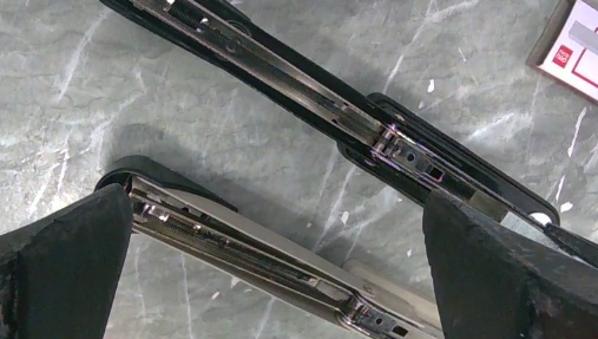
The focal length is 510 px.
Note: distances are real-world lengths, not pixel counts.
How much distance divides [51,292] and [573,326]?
9.2 centimetres

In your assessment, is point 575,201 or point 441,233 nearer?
point 441,233

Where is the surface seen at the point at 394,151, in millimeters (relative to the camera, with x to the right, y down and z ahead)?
(45, -9, 239)

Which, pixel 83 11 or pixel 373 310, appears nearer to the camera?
pixel 83 11

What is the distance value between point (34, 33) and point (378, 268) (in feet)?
0.695

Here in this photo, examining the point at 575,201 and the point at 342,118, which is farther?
the point at 575,201

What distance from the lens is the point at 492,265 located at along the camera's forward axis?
0.098 m

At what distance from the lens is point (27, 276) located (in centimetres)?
9.3

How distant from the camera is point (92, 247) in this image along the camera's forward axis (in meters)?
0.122

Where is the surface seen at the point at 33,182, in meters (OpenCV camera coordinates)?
(-0.120, 0.006, 0.229)

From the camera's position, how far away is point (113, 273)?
138 millimetres

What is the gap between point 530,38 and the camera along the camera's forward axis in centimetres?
26.5

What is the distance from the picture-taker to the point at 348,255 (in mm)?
288

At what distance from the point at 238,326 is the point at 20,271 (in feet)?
0.686

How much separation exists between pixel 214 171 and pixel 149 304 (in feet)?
0.262

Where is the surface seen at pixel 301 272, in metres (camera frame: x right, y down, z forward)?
(0.001, 0.051, 0.258)

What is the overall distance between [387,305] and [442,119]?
0.335 feet

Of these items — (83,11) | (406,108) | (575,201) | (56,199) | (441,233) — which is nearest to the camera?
(441,233)

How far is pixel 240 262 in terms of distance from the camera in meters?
0.243

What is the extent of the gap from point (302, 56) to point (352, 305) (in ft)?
0.423

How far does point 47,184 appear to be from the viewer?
231mm

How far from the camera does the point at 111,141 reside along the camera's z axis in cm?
23.1

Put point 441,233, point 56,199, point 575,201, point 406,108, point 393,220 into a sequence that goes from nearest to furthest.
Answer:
point 441,233 < point 56,199 < point 406,108 < point 393,220 < point 575,201
